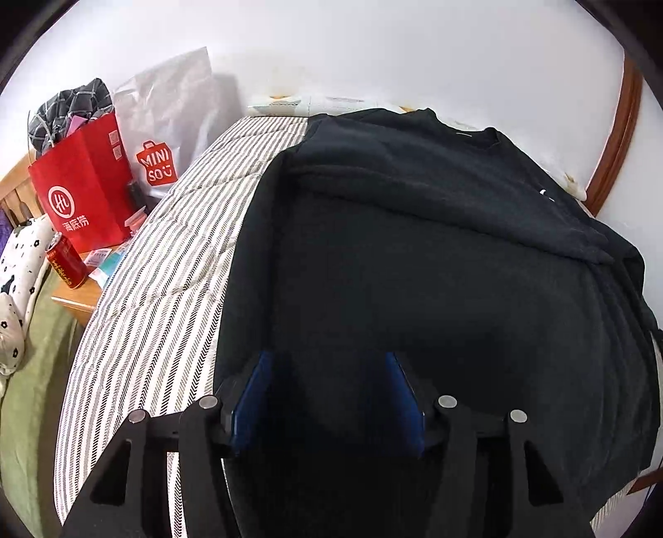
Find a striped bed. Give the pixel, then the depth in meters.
(158, 298), 0.15 m
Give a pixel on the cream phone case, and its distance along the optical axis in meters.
I don't see the cream phone case anywhere in the frame.
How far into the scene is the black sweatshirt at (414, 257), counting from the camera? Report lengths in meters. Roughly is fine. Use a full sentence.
From the look of it, the black sweatshirt at (414, 257) is 0.18 m from the camera.
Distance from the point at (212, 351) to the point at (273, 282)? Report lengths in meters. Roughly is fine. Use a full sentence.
distance from the point at (273, 282) to the point at (212, 351) is roughly 0.06 m
